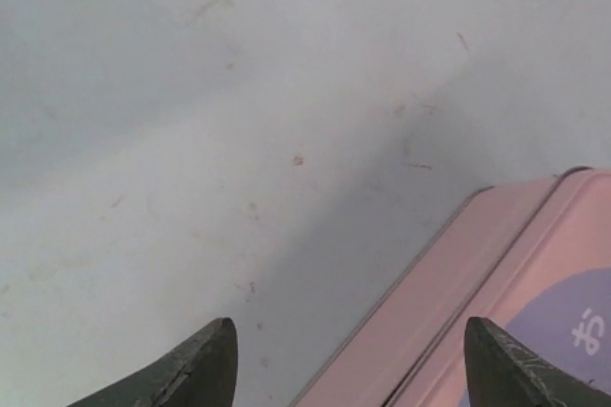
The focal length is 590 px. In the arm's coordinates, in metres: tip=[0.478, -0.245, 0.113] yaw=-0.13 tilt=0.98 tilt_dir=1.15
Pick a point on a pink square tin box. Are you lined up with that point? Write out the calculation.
Pink square tin box: pixel (550, 261)
Going straight down, the gripper lands at: (254, 311)
Offset right in the picture ≈ 0.094 m
Offset up in the picture ≈ 0.020 m
Picture right, in the arm's axes = (cos(yaw), sin(yaw)) = (cos(-0.13), sin(-0.13)) = (0.992, -0.130)
Picture up, in the arm's axes = (-sin(yaw), cos(yaw)) = (0.130, 0.992)
Move = offset right × picture right + offset up × picture up = 0.094 × (0.992, -0.130) + 0.020 × (0.130, 0.992) = (0.096, 0.008) m
Target = tip + move = (0.478, -0.245) + (0.096, 0.008) = (0.574, -0.237) m
Distance to move = √(0.096² + 0.008²) = 0.096 m
Lined up (within 0.02 m)? 0.096 ≥ 0.02, so no
